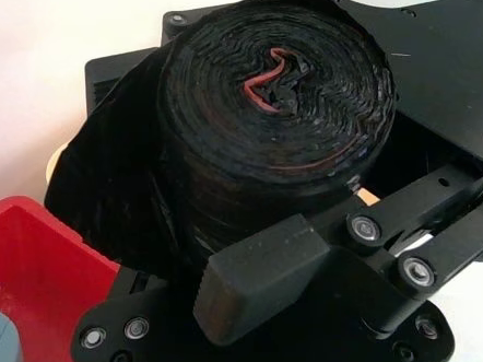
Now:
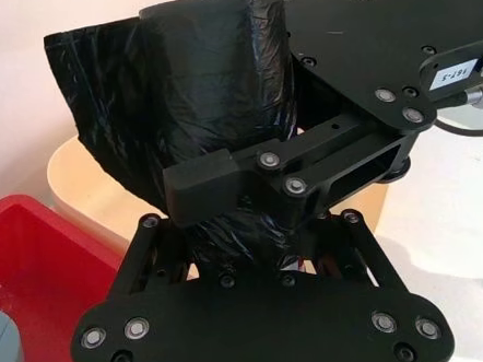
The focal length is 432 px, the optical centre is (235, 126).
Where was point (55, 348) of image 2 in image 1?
[54, 349]
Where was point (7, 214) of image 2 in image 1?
[6, 216]
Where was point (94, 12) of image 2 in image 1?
[93, 14]
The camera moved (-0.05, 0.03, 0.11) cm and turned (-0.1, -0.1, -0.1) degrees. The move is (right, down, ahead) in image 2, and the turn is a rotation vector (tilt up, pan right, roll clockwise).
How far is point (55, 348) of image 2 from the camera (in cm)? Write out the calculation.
Same point in image 1: (54, 349)
Lens distortion: small
Without the rotation = (54, 349) rotated by (0.1, 0.1, 0.1) degrees = (55, 348)
Parallax in x = 55 − 55 = 0 px, too small to triangulate
Depth ≈ 29.1 cm
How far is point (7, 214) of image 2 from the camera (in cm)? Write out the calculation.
Same point in image 1: (6, 216)
Lens distortion: small
Without the rotation = (6, 216) rotated by (0.1, 0.1, 0.1) degrees = (7, 215)
Parallax in y = 215 − 214 = 1 px, too small to triangulate
Depth ≈ 29.7 cm
